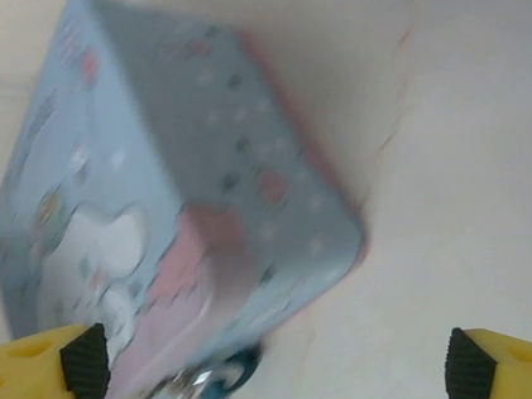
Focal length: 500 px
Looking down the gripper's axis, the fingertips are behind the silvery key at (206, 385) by 2.9in.
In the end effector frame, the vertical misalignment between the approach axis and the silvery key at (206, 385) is 3.9in down.
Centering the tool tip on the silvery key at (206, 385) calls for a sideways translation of 1.1in left.
